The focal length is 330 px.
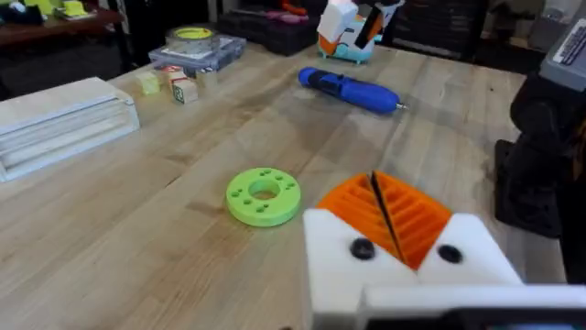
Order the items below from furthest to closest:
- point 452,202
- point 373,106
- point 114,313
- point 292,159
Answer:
point 373,106 → point 292,159 → point 452,202 → point 114,313

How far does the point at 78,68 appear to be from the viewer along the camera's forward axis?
270.8cm

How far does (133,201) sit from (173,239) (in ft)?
0.273

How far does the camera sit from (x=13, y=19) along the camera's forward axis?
121.7 centimetres

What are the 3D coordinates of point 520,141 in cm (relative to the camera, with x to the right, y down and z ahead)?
(29.4, -3.4, 42.6)

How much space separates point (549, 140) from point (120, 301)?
479 mm

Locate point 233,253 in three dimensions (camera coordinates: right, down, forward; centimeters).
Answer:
(-5.8, 8.8, 34.4)

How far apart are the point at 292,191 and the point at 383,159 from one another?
17.2cm

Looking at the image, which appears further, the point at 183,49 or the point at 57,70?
the point at 57,70

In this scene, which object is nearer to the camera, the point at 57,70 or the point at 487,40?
the point at 487,40

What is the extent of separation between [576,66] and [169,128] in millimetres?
517

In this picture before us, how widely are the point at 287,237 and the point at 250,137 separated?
20.5cm

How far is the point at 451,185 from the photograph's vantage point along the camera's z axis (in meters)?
0.456

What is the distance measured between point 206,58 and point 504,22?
179.4 cm

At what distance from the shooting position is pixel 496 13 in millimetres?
1775

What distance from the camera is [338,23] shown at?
504mm

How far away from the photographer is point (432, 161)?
19.64 inches

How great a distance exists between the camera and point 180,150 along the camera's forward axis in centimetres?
48.1

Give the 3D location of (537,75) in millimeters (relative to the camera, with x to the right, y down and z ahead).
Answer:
(272, -102, 366)

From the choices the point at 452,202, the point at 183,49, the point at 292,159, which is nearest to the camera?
the point at 452,202

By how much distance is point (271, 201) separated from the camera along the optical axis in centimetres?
38.0

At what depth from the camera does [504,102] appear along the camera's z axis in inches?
26.78

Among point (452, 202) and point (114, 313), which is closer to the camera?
point (114, 313)
